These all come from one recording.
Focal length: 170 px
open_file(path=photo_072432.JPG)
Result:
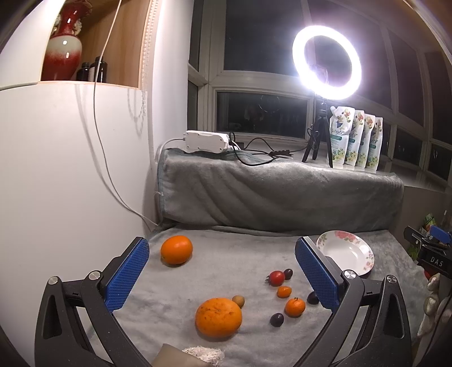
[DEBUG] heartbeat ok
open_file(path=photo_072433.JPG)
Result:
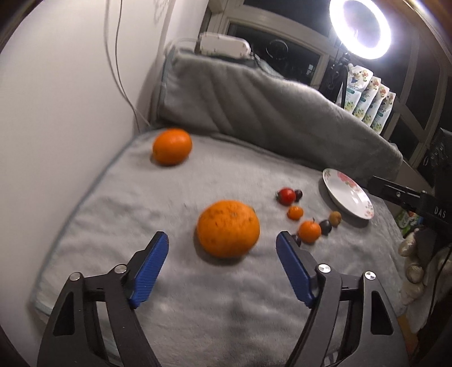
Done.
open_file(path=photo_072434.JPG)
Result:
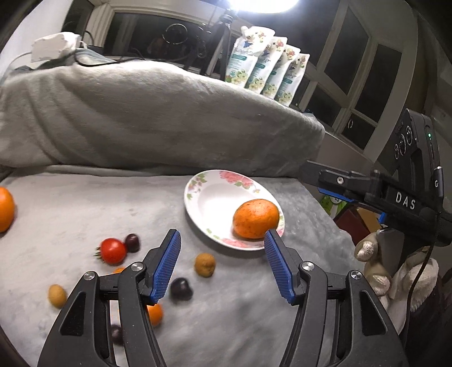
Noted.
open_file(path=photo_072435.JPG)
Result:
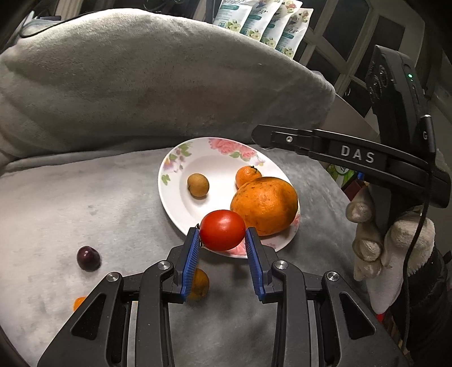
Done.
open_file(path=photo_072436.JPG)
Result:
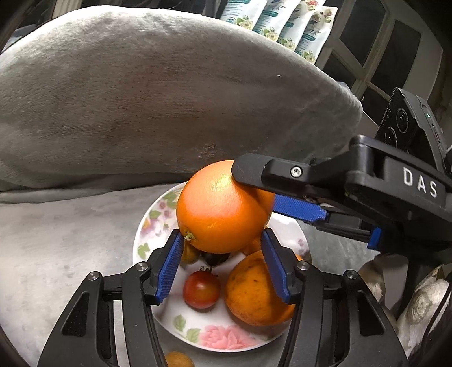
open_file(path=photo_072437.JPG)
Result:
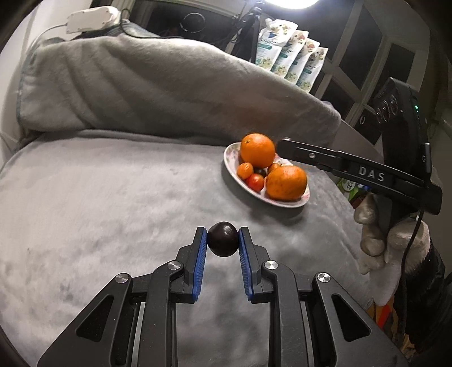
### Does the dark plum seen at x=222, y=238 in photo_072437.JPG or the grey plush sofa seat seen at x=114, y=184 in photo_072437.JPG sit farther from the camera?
the grey plush sofa seat

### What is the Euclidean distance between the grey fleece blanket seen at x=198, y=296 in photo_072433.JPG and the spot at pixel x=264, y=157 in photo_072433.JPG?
13.6 in

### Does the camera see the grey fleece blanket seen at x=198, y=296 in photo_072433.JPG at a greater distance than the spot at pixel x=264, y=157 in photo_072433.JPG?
no

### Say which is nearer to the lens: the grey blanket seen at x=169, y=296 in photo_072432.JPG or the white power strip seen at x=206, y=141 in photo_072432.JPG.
the grey blanket

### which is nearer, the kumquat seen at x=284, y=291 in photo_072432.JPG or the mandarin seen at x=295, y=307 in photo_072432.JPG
the mandarin

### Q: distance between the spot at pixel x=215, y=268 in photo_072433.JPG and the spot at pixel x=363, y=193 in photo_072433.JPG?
18.0 in

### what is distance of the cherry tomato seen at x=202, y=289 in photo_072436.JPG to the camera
4.7 in

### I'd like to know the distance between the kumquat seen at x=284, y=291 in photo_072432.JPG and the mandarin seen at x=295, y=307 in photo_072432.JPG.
1.9 in

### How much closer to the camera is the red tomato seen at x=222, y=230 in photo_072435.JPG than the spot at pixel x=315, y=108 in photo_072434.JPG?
49.7 in

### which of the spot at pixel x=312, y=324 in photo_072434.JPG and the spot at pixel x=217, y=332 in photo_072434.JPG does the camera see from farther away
the spot at pixel x=217, y=332 in photo_072434.JPG

